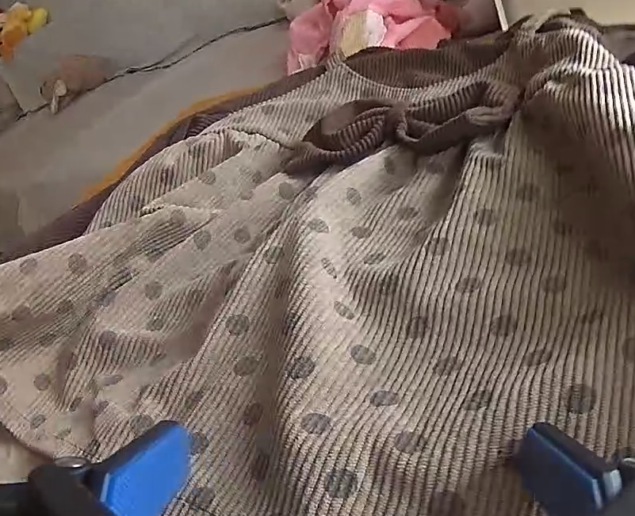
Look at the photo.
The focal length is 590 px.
> depth from camera for the skirt at (424, 308)
Roughly 21.6 cm from the viewpoint.
> the depth at the surface at (323, 427)?
Its depth is about 18.1 cm.
> What is the depth value of the surface at (201, 213)?
Maybe 31.5 cm.
> Tell me how far into the scene the surface at (230, 87) sits, measured from the camera.
Depth: 93.8 cm.
> Need depth of the surface at (177, 269) from the camera.
That's 29.4 cm.
> Between the surface at (353, 269) and the surface at (212, 409), which is nearer the lens?
The surface at (212, 409) is closer to the camera.
